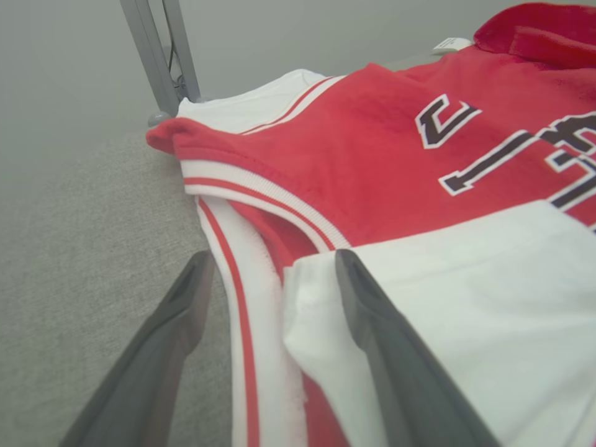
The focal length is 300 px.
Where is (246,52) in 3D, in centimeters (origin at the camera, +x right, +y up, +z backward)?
(-8.1, 26.6, -47.8)

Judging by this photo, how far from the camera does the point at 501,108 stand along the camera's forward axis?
0.646 feet

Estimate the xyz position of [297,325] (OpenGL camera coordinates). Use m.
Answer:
(0.000, -0.034, -0.098)

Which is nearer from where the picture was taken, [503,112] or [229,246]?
[229,246]

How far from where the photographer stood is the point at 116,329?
0.106 metres

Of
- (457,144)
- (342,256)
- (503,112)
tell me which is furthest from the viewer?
(503,112)

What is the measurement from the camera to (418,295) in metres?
0.108

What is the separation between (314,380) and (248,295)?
1.48 inches

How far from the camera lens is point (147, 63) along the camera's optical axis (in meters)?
0.421

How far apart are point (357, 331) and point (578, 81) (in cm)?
24.3

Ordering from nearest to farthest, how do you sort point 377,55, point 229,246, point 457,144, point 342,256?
point 342,256 < point 229,246 < point 457,144 < point 377,55

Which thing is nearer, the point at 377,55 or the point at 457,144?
the point at 457,144

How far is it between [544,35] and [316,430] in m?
0.310

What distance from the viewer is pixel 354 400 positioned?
0.084m

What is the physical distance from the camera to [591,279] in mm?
108

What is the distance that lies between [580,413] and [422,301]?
0.052m

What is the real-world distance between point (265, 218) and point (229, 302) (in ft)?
0.125

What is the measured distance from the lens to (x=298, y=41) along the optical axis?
1.644 feet

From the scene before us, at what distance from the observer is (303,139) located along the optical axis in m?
0.172

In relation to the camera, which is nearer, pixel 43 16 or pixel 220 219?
pixel 220 219

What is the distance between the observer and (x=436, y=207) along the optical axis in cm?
13.7

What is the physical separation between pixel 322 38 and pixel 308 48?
1.10 inches

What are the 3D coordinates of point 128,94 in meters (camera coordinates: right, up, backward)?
(-0.246, 0.188, -0.431)
